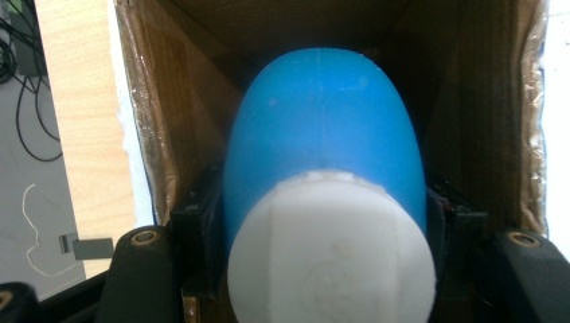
The point at 16,269 and the white ribbed cap at 331,249: distance in millimeters?
approx. 1639 millimeters
Distance from camera: which is greater, the white ribbed cap at 331,249 or the point at 4,178?
the point at 4,178
Give me the range from the camera to the point at 320,155. Give it in millimeters.
approx. 69 millimeters
Estimate the distance that separates the point at 27,74 and the point at 563,143. Give it in millimeters.
approx. 1366 millimeters
Is distance camera to the point at 34,94 smaller than 500 millimeters?
no
how far away is the point at 34,94 from the point at 4,178
Give it in millimeters.
approx. 367 millimeters
